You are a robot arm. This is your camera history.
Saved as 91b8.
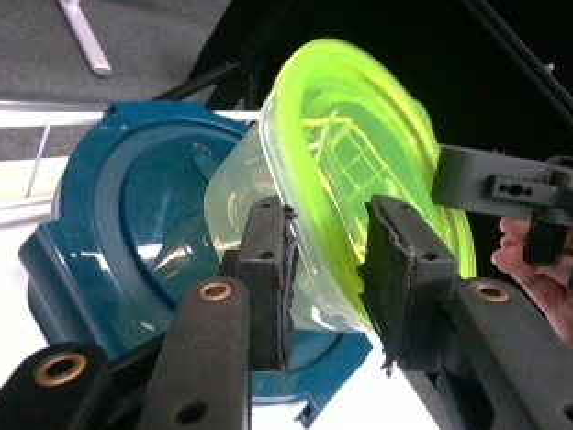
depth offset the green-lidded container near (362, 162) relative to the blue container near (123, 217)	5.0 centimetres
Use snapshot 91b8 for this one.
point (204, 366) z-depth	5.4 centimetres
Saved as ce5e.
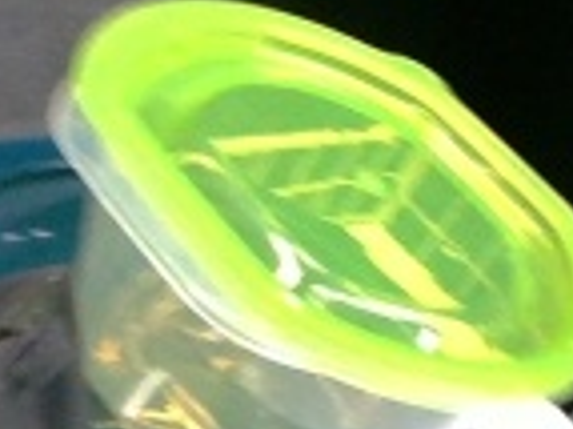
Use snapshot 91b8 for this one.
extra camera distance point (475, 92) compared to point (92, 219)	95.1 centimetres
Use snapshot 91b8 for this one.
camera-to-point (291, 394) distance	14.4 centimetres
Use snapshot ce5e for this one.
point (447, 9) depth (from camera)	139.4 centimetres
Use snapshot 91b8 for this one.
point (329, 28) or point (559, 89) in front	point (559, 89)
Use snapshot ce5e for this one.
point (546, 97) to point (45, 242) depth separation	108.4 centimetres
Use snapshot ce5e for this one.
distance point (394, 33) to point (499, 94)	22.5 centimetres
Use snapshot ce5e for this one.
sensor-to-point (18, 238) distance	20.5 centimetres
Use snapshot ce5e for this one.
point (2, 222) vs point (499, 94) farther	point (499, 94)
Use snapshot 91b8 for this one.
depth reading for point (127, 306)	13.0 centimetres
